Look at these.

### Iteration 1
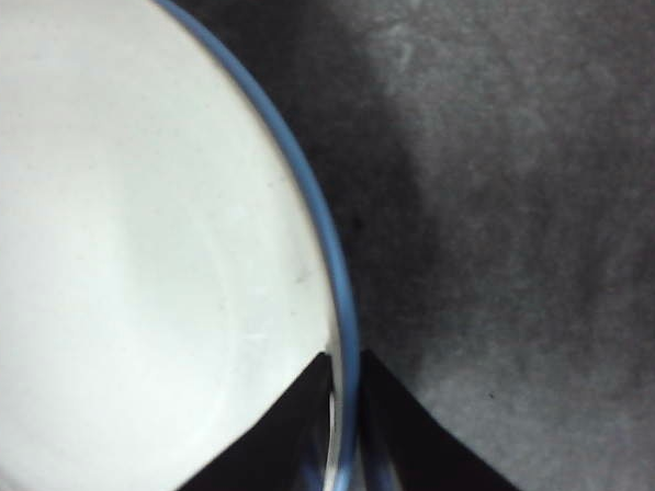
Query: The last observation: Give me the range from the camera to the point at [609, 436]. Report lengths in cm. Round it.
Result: 12 cm

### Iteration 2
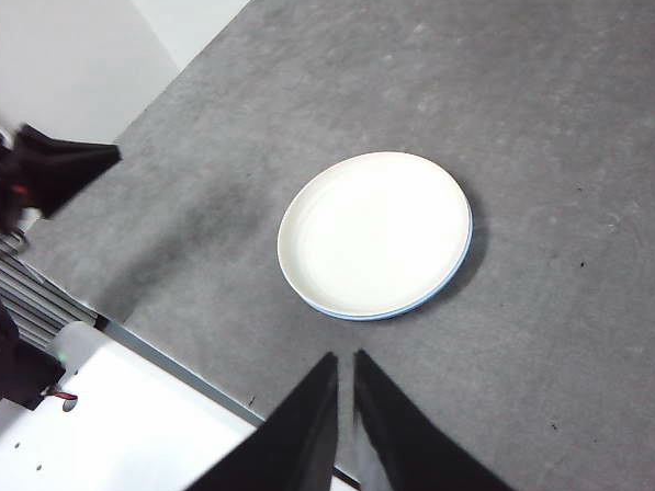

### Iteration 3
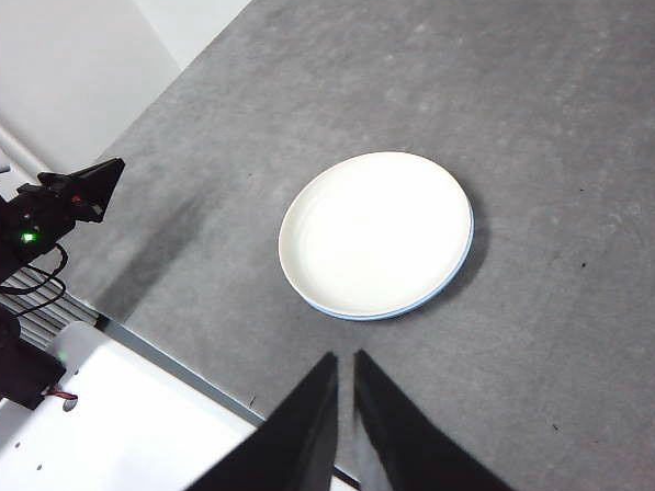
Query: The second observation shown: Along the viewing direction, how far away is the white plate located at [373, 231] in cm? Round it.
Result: 53 cm
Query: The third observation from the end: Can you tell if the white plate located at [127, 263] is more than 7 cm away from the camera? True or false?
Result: true
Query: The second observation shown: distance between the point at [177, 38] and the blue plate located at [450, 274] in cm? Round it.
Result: 139 cm
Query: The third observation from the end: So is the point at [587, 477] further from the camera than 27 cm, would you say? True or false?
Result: false
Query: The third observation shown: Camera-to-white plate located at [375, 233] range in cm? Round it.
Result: 53 cm
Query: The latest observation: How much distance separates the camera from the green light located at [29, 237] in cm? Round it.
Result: 50 cm
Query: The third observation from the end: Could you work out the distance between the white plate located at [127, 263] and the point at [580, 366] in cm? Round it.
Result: 14 cm
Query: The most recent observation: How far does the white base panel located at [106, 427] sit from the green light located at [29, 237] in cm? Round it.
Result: 21 cm
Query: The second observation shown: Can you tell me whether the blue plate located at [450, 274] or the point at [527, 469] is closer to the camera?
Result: the point at [527, 469]
